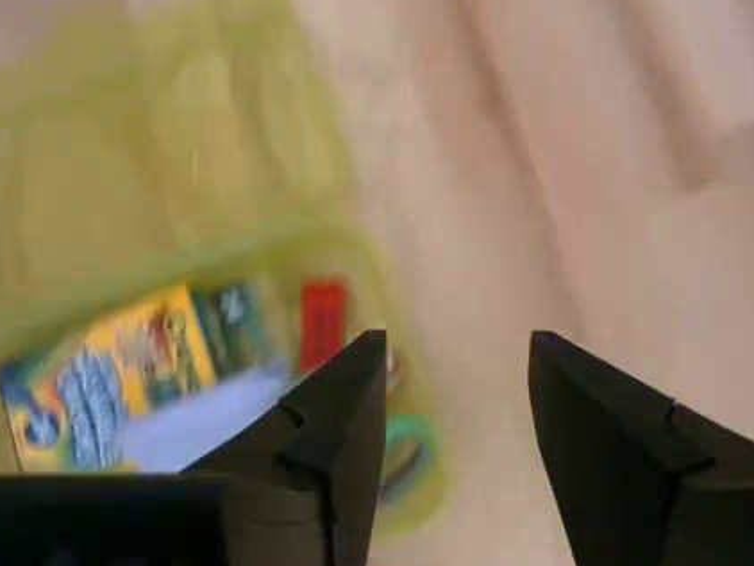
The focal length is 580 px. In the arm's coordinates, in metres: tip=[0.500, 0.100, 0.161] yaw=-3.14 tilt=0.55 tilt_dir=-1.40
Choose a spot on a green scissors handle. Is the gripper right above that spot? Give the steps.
Green scissors handle: at (411, 449)
Going straight down, the gripper lands at: (470, 361)
Offset right in the picture ≈ -0.028 m
Offset up in the picture ≈ -0.040 m
Picture right, in the arm's axes = (cos(yaw), sin(yaw)) = (cos(-3.14), sin(-3.14)) = (-1.000, -0.002)
Picture up, in the arm's axes = (-sin(yaw), cos(yaw)) = (0.002, -1.000)
Move = offset right × picture right + offset up × picture up = -0.028 × (-1.000, -0.002) + (-0.040) × (0.002, -1.000) = (0.028, 0.040) m
Goal = tip + move = (0.500, 0.100) + (0.028, 0.040) = (0.528, 0.140) m
Length of the move = √(0.028² + 0.040²) = 0.049 m
Lined up (within 0.02 m)? 0.049 ≥ 0.02, so no
